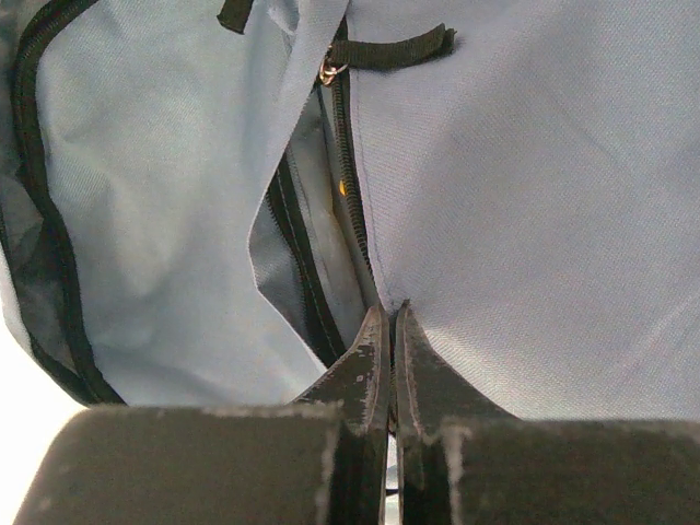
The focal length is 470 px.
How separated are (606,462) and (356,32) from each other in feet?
0.650

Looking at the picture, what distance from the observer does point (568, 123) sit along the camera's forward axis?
0.176 m

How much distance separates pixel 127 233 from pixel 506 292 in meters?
0.219

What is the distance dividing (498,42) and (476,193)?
5.8 centimetres

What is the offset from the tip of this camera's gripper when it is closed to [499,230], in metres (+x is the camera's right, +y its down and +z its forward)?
(0.047, -0.030, 0.038)

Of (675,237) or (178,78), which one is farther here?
(178,78)

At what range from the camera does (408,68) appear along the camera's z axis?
0.608 ft

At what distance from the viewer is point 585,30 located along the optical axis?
0.168 metres

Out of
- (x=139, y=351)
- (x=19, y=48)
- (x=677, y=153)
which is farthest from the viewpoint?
(x=139, y=351)

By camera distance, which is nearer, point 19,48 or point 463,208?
point 463,208

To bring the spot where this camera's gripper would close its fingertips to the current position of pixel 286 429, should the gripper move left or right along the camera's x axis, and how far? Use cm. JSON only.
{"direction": "left", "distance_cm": 1.9}

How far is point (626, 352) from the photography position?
18.5 centimetres

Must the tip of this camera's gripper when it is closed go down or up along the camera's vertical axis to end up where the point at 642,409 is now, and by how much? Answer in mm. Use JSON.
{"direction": "down", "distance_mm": 45}

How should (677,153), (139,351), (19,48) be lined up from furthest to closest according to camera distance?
(139,351), (19,48), (677,153)

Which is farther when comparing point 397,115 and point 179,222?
point 179,222

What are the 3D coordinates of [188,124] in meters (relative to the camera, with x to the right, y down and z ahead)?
(-0.085, -0.074, 0.260)

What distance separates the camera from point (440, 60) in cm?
18.2

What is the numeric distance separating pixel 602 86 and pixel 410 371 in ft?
0.475

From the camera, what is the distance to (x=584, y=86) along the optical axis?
0.172m

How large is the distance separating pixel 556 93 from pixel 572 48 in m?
0.017

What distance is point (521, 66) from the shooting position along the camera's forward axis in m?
0.173

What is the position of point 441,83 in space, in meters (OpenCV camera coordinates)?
(0.036, -0.070, 0.181)

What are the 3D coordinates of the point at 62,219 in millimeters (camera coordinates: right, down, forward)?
(-162, -25, 284)

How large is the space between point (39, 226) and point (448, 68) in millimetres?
241

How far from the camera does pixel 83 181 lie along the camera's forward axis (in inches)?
10.93

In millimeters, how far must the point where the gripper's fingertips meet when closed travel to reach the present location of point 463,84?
95

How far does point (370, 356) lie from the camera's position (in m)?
0.102
